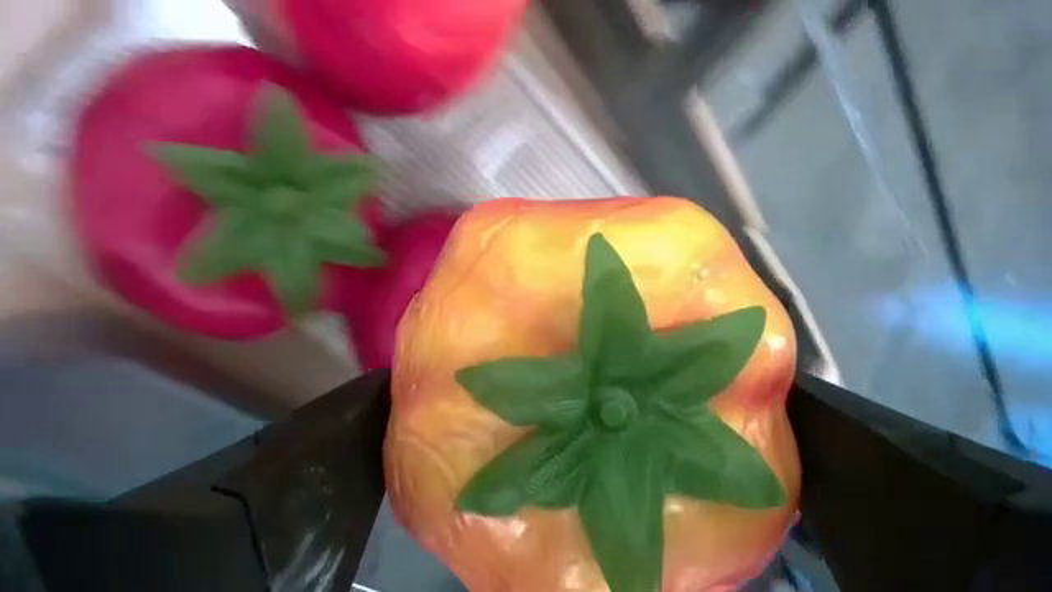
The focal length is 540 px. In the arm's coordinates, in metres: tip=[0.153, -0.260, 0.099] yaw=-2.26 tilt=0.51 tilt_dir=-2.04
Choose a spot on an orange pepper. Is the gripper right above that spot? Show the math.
Orange pepper: at (495, 309)
Where the gripper would land: (584, 390)
Gap right in the image ≈ -0.023 m
Gap up in the image ≈ 0.022 m
Image right, in the arm's axes = (cos(yaw), sin(yaw)) = (cos(-2.26), sin(-2.26)) = (-0.636, -0.772)
Image up, in the arm's axes = (-sin(yaw), cos(yaw)) = (0.772, -0.636)
Move = gap right * image right + gap up * image up = -0.023 * (-0.636, -0.772) + 0.022 * (0.772, -0.636) = (0.032, 0.004) m
New position = tip + move = (0.153, -0.260) + (0.032, 0.004) = (0.185, -0.256) m
Length of the move = sqrt(0.032^2 + 0.004^2) = 0.032 m
Lined up (within 0.02 m)? 0.032 >= 0.02, so no
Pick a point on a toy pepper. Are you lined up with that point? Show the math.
Toy pepper: at (594, 462)
Where the gripper would land: (584, 390)
Gap right in the image ≈ -0.016 m
Gap up in the image ≈ 0.002 m
Image right, in the arm's axes = (cos(yaw), sin(yaw)) = (cos(-2.26), sin(-2.26)) = (-0.636, -0.772)
Image up, in the arm's axes = (-sin(yaw), cos(yaw)) = (0.772, -0.636)
Move = gap right * image right + gap up * image up = -0.016 * (-0.636, -0.772) + 0.002 * (0.772, -0.636) = (0.012, 0.011) m
New position = tip + move = (0.153, -0.260) + (0.012, 0.011) = (0.165, -0.249) m
Length of the move = sqrt(0.012^2 + 0.011^2) = 0.016 m
Lined up (within 0.02 m)? 0.016 < 0.02, so yes
